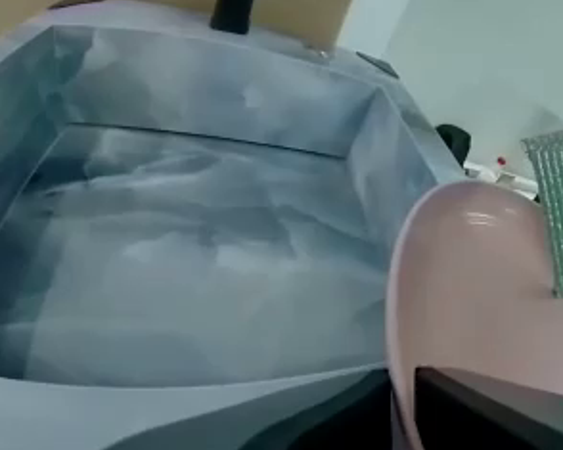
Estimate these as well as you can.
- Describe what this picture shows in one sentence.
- A gripper holds a smooth pink dish beside a bluish-grey, marble-patterned basin, with a strip of green textured material at the right edge.
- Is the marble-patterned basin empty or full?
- It looks empty
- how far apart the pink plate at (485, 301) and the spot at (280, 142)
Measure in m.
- about 0.34 meters
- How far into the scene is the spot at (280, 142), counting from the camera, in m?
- about 0.41 meters
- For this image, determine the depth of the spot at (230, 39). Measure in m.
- about 0.32 meters
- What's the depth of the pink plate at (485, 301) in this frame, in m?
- about 0.13 meters
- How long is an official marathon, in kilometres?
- About 42.2 kilometres
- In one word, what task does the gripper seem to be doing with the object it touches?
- Holding
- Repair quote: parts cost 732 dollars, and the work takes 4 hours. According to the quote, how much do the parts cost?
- 732 dollars
